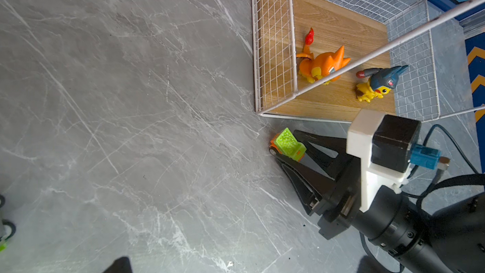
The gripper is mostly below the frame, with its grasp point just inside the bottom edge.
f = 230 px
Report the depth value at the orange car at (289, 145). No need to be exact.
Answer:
~296 mm
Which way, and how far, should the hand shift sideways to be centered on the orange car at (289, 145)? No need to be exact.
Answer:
right by 59 mm
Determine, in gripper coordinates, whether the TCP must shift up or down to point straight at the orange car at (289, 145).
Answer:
down
